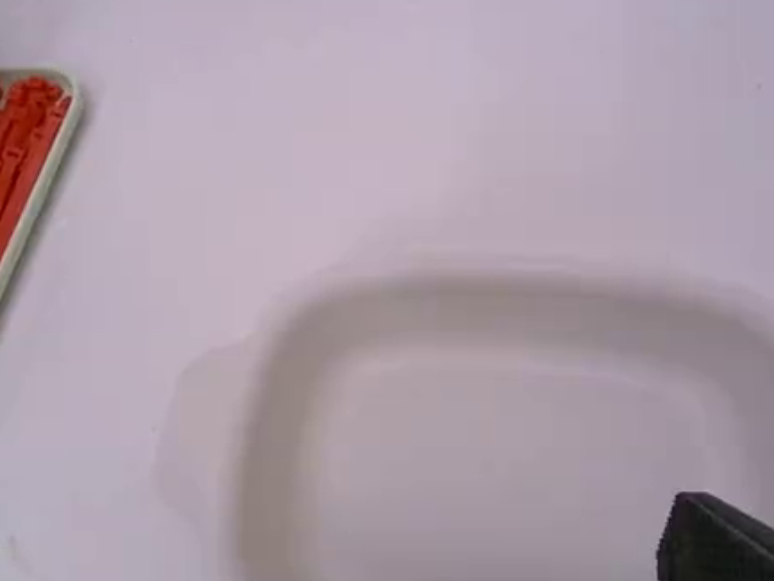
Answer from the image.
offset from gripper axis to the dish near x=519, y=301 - 71 millimetres to the right and 48 millimetres down
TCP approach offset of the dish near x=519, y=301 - 163 millimetres
